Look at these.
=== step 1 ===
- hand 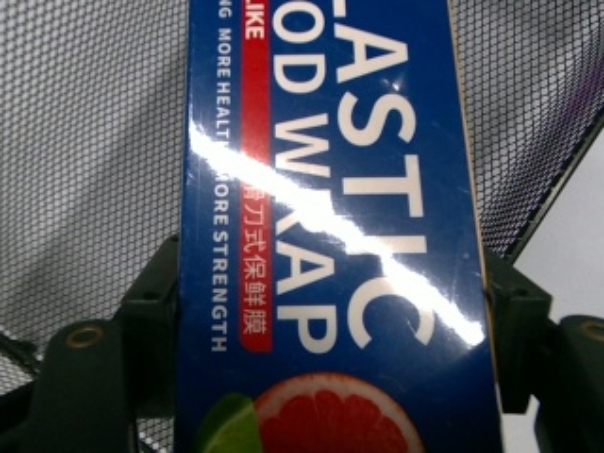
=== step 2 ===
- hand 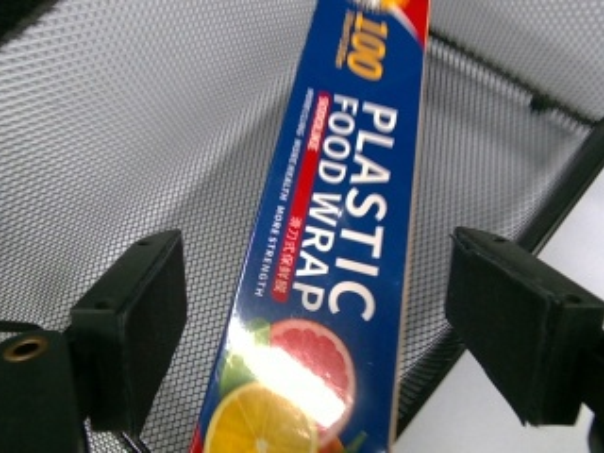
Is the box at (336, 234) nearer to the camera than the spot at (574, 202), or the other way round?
box at (336, 234)
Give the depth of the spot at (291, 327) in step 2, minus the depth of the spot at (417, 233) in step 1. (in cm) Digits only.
4.8
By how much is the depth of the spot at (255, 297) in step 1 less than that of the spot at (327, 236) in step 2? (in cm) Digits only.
6.4
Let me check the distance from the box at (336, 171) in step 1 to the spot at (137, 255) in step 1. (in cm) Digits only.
15.2
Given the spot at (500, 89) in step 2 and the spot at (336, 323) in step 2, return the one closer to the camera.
spot at (336, 323) in step 2
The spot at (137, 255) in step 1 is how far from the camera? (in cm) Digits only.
19.9
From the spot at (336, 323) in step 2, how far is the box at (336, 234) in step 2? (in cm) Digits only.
2.9
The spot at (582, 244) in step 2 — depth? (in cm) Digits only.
22.7
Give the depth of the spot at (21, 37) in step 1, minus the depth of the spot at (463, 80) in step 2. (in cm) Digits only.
-5.0
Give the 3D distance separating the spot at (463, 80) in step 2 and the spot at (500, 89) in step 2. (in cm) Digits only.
2.2
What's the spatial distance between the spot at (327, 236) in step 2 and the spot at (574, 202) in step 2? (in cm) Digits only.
11.1
